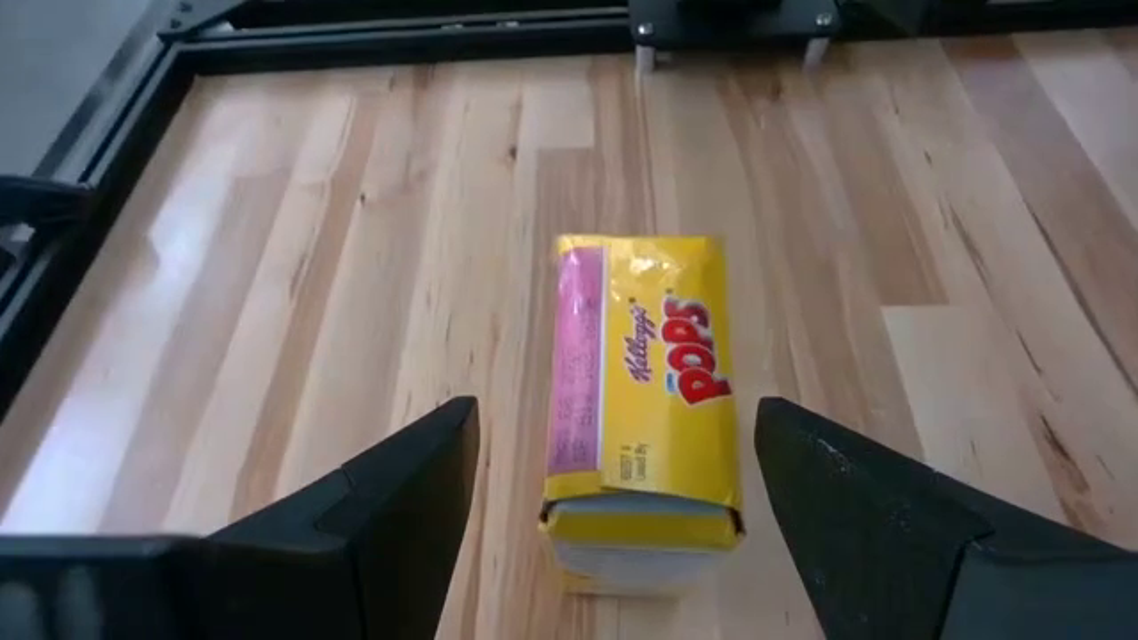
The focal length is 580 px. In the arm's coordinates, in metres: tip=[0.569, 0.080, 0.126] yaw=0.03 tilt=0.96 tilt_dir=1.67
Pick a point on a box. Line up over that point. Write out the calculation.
Box: pixel (644, 400)
Where the gripper would land: (626, 428)
Offset right in the picture ≈ 0.004 m
Offset up in the picture ≈ 0.006 m
Picture right, in the arm's axes = (cos(yaw), sin(yaw)) = (cos(0.03), sin(0.03)) = (1.000, 0.030)
Picture up, in the arm's axes = (-sin(yaw), cos(yaw)) = (-0.030, 1.000)
Move = offset right × picture right + offset up × picture up = 0.004 × (1.000, 0.030) + 0.006 × (-0.030, 1.000) = (0.004, 0.006) m
Target = tip + move = (0.569, 0.080) + (0.004, 0.006) = (0.573, 0.086) m
Distance to move = √(0.004² + 0.006²) = 0.007 m
Lined up before moving (within 0.02 m)? 0.007 < 0.02, so yes
